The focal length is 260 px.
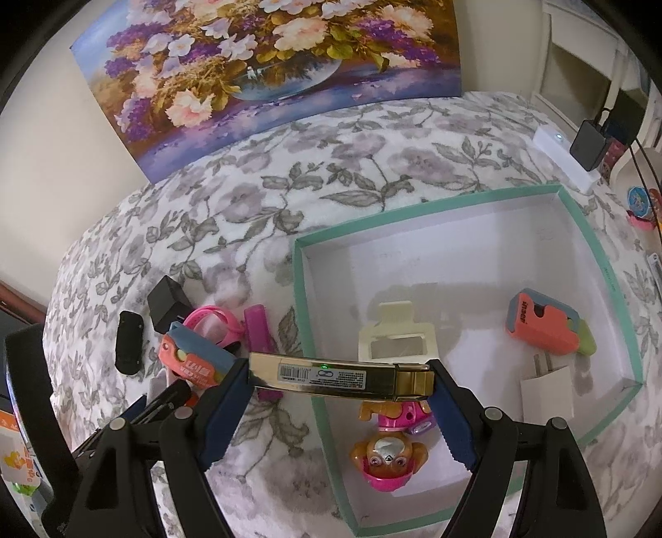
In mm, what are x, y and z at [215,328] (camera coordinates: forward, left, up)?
(219, 113, -35)

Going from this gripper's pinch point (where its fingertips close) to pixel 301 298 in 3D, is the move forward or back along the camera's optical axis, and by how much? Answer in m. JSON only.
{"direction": "forward", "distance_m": 0.058}

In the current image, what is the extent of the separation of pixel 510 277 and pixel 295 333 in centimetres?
19.0

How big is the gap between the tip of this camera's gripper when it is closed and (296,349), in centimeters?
7.7

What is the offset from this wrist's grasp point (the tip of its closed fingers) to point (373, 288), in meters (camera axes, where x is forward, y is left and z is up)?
(0.073, -0.029, 0.039)

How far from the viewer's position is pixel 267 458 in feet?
0.549

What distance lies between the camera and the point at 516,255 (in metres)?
0.187

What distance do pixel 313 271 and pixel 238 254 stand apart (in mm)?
87

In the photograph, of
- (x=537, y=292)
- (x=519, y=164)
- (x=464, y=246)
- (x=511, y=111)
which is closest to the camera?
(x=537, y=292)

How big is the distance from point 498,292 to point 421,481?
0.525 ft

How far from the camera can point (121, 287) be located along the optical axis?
10.97 inches

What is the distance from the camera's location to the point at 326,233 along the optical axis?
0.203 metres

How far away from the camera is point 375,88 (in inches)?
11.78

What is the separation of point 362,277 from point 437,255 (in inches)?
2.66

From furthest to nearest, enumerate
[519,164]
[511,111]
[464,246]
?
[511,111] > [519,164] > [464,246]

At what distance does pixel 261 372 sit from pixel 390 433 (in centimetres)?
9.1

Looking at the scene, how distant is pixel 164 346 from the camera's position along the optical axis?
16.9 cm

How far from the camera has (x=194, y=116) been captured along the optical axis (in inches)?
11.40

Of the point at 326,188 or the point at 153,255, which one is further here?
the point at 153,255

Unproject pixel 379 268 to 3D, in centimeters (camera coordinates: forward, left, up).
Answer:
(20.8, -3.6, 1.9)

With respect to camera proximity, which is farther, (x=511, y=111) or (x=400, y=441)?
(x=511, y=111)

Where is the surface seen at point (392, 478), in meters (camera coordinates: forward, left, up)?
(0.115, -0.033, -0.107)

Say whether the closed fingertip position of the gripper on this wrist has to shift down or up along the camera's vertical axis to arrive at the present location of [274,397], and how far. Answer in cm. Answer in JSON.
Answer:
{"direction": "down", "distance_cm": 4.6}

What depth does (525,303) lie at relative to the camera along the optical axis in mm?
151

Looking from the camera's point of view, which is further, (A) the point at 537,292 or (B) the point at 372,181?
(B) the point at 372,181

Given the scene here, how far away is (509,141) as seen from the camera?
0.245 m

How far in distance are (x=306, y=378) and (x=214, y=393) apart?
38 mm
